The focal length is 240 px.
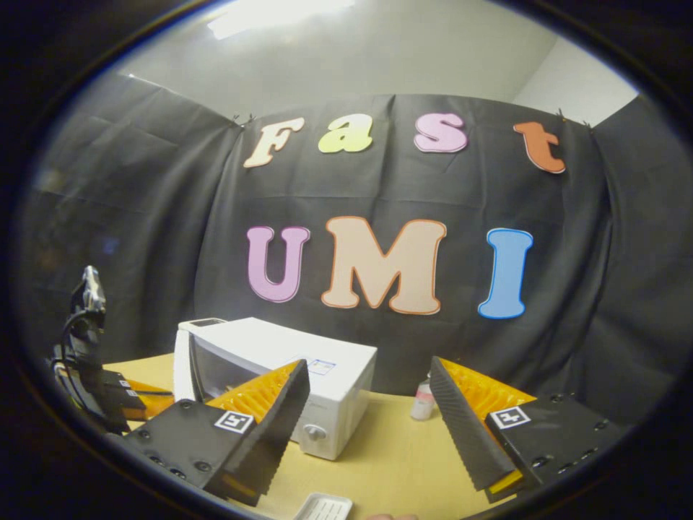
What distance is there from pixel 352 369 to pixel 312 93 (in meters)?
1.435

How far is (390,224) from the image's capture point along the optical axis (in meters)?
0.684

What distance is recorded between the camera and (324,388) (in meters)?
0.326

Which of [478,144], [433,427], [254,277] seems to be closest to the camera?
[433,427]

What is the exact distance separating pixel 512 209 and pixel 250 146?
3.826ft

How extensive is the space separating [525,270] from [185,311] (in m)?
1.316

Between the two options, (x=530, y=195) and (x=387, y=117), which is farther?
(x=387, y=117)

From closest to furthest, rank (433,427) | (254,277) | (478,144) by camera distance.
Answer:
1. (433,427)
2. (478,144)
3. (254,277)

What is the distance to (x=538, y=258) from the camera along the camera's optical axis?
0.527m

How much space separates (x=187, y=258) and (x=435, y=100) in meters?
1.304

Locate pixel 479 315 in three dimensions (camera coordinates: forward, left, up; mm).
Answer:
(581, -389, -187)

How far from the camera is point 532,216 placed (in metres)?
0.535

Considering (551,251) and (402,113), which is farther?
(402,113)

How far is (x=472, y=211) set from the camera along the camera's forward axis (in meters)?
0.607

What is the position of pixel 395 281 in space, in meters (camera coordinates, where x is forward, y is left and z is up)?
(0.665, -0.142, -0.071)

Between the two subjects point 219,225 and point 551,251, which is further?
point 219,225

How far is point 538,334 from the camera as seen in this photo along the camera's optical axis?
0.507 meters

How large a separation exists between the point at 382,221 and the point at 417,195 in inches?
5.74

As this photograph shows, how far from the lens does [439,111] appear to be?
0.665 meters

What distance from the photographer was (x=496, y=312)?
0.565 meters

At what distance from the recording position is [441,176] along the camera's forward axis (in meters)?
0.647

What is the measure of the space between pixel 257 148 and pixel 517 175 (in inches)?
43.25

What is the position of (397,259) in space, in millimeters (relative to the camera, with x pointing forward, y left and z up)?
(664, -148, 1)
